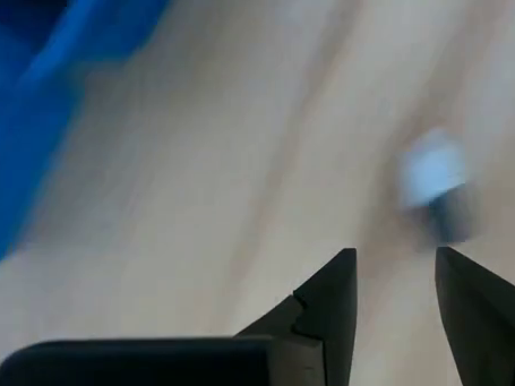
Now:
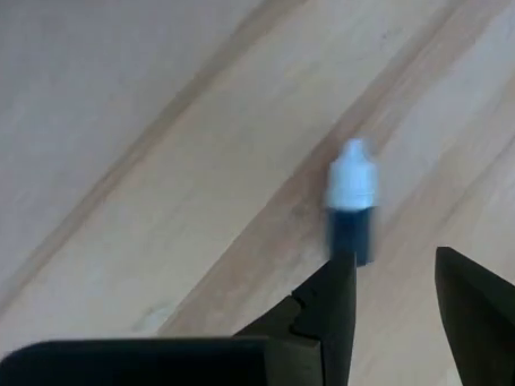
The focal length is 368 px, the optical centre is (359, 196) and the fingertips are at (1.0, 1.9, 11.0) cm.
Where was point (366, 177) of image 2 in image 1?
[444, 162]
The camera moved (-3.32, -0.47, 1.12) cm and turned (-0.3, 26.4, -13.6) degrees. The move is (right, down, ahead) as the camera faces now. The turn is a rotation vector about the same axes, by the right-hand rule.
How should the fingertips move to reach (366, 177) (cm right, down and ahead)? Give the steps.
In image 1: (444, 162)
Lens distortion: small
Corrected for the turn = (444, 162) rotated by (0.3, -26.4, 13.6) degrees = (279, 161)
Shift in x = 279 - 366 = -87 px
Pixels from centre = 279 - 359 = -80 px
Depth = (focal length * move right - pixels from centre * move ahead) / shift = (368 * (-3.32) - (-80) * 1.12) / (-87) = (-1221.76 - (-89.6)) / (-87) = -1132.16 / (-87) = 13.0 cm
Right of the camera = (x - centre x) * depth / focal length = (366 - 359) * 13.0 / 368 = 0.2 cm
Down from the camera = (y - centre y) * depth / focal length = (177 - 196) * 13.0 / 368 = -0.7 cm
Offset = (right, down, depth) - fingertips = (0.2, -0.7, 13.0) - (1.0, 1.9, 11.0) = (-0.8, -2.6, 2.0) cm
Between the fingers? no
